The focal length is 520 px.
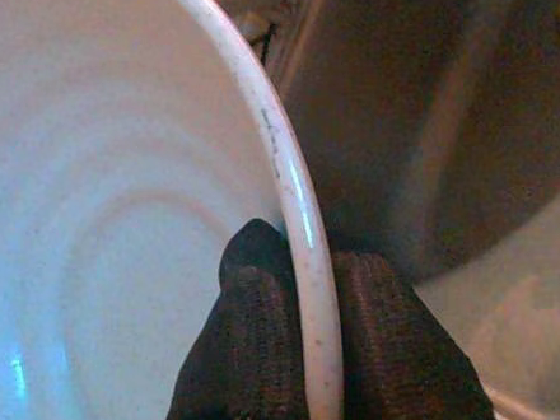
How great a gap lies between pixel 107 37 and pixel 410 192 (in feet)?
1.360

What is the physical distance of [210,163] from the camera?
0.114 metres

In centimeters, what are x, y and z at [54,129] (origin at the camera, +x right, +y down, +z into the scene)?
(-6.2, -2.2, 14.0)

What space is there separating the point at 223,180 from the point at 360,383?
61 millimetres

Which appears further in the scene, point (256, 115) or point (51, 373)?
point (51, 373)

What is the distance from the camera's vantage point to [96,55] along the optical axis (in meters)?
0.121

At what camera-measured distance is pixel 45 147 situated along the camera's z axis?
0.143 meters

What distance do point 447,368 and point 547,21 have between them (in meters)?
0.487

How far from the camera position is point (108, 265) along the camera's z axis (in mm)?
142

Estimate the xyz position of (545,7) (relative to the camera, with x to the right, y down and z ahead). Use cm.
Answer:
(23.8, -18.2, 46.6)

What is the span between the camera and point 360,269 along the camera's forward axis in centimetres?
7.3

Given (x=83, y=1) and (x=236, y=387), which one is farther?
(x=83, y=1)

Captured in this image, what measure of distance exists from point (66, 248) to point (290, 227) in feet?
0.332

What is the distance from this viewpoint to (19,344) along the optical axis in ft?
0.506

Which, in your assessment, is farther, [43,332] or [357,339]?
[43,332]

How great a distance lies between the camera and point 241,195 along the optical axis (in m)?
0.107

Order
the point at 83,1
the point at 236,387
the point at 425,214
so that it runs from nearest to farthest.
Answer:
1. the point at 236,387
2. the point at 83,1
3. the point at 425,214

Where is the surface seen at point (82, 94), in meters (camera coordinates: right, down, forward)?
(-0.051, -0.030, 0.131)

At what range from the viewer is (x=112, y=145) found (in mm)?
134

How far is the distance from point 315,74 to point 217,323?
0.443 meters

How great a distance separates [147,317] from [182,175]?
0.040 m

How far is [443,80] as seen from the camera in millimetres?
512

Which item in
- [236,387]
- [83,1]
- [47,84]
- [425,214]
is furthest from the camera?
[425,214]
